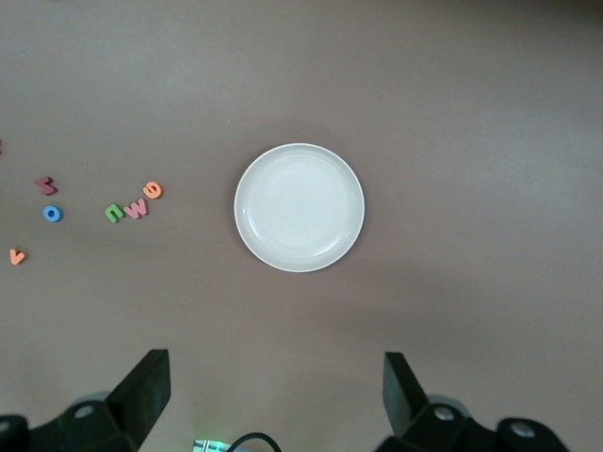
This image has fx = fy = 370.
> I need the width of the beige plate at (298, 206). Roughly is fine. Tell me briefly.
Width-wise, the beige plate at (298, 206) comes in at 201 millimetres.
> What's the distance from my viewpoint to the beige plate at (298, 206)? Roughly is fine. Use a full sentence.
The photo places the beige plate at (298, 206) at a depth of 574 millimetres.
